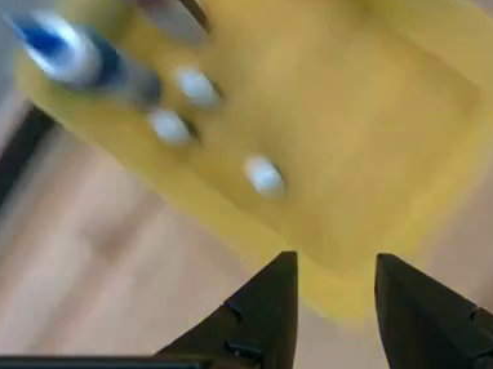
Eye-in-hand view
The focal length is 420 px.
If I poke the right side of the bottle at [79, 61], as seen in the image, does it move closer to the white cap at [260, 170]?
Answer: no
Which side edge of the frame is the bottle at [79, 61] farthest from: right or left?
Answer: right
